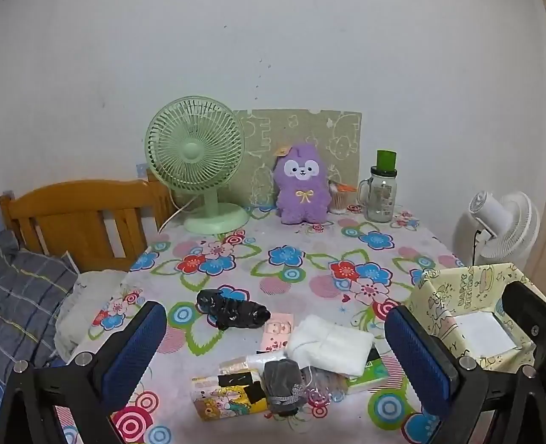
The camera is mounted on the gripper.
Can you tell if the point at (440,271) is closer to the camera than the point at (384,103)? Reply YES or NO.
YES
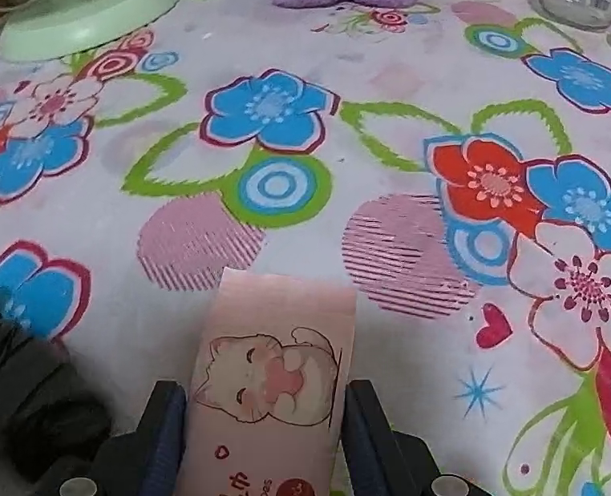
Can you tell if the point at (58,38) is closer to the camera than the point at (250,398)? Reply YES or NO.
NO
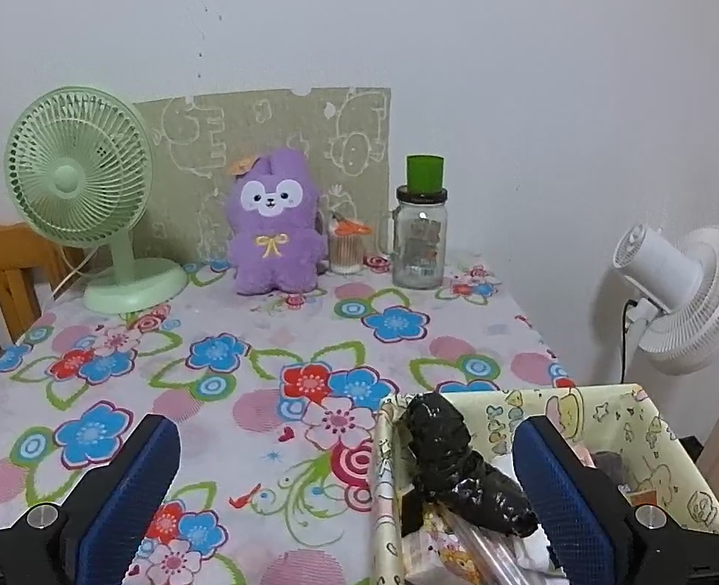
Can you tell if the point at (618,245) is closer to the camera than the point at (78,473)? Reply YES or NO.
NO
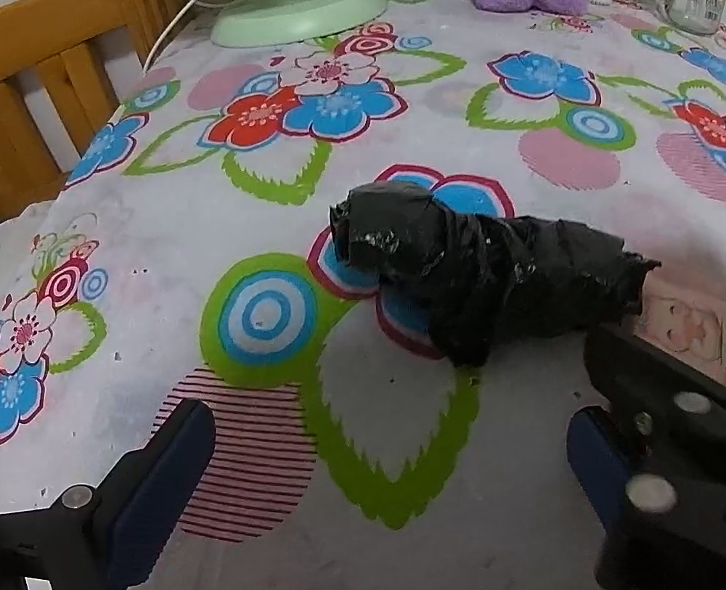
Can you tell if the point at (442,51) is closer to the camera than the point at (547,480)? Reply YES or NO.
NO
